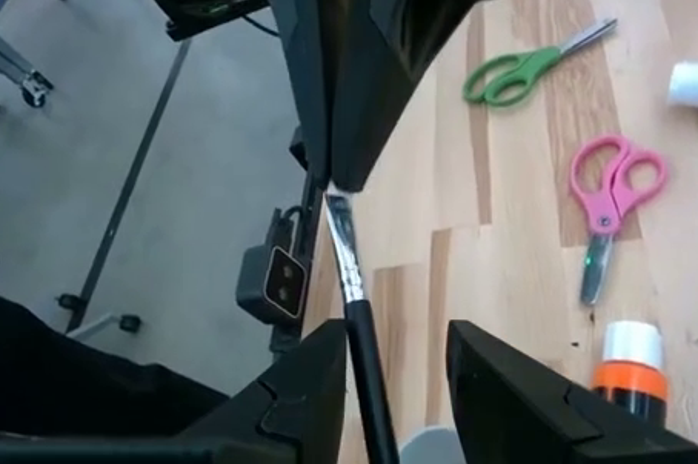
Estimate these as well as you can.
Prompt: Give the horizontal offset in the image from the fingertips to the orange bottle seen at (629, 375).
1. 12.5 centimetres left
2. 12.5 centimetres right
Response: 2

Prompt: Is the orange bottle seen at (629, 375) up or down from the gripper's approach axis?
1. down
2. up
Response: 1

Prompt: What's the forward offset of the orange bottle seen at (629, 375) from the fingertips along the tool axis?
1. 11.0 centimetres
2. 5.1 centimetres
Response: 1

